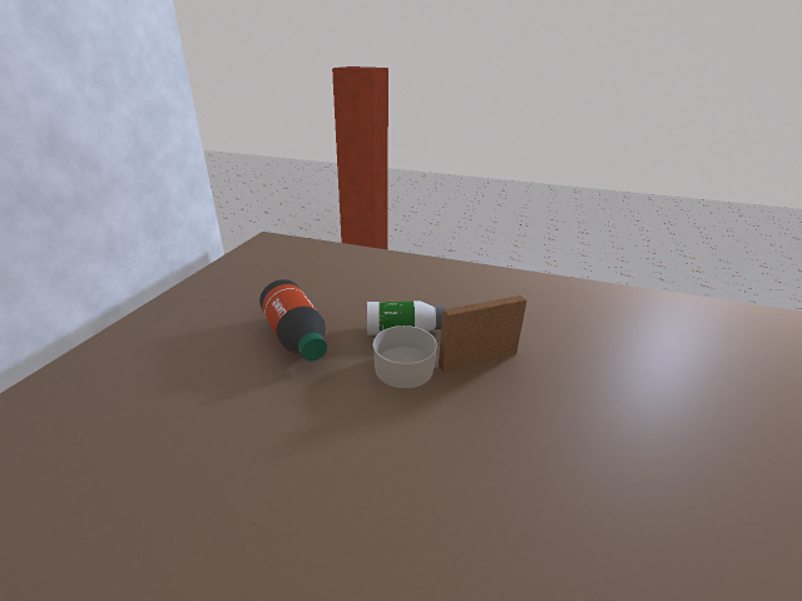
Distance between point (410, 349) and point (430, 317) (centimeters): 5.0
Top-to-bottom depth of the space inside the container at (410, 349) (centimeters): 2.9
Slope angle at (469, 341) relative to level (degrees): 90
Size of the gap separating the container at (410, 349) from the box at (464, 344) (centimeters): 0.5
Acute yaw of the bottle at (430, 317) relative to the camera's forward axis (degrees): 86
